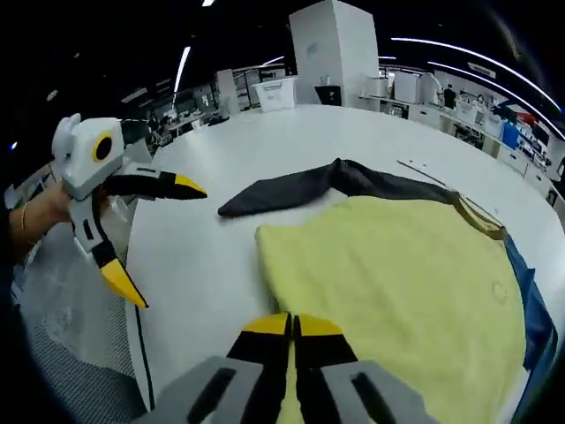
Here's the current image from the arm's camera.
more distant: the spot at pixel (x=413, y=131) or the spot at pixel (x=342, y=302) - the spot at pixel (x=413, y=131)
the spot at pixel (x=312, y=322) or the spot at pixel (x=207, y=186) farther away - the spot at pixel (x=207, y=186)
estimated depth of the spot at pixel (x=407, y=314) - 13.1 cm
